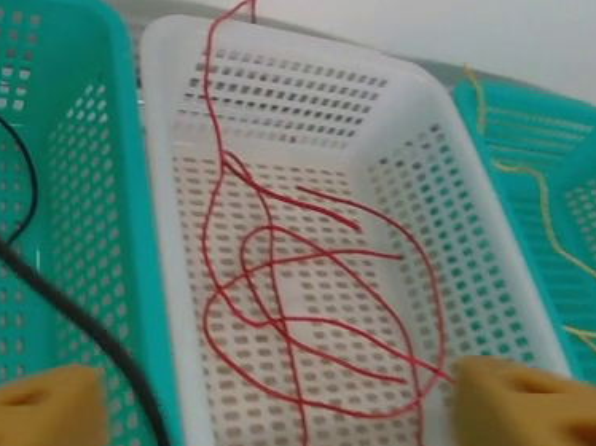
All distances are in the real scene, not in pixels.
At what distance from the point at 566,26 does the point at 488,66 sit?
3.20 inches

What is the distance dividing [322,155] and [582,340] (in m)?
0.305

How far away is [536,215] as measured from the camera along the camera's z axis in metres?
0.670

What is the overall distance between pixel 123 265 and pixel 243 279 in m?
0.145

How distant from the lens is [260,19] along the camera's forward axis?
0.511 metres

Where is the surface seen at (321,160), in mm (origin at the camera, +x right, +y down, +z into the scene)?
(20, -56, 544)

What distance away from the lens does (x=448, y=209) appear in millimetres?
492

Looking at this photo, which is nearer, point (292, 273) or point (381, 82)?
point (292, 273)

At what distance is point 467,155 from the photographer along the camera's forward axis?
1.598ft

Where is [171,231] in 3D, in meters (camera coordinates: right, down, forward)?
(-0.066, 0.004, 0.323)

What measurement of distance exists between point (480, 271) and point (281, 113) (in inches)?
7.61

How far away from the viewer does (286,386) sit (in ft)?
1.404

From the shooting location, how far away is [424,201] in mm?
507

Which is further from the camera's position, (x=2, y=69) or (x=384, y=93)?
(x=384, y=93)

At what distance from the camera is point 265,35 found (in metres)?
0.436

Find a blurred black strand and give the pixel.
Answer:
(82, 325)

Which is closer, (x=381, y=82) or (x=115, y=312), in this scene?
(x=115, y=312)

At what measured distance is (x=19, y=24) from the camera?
14.29 inches
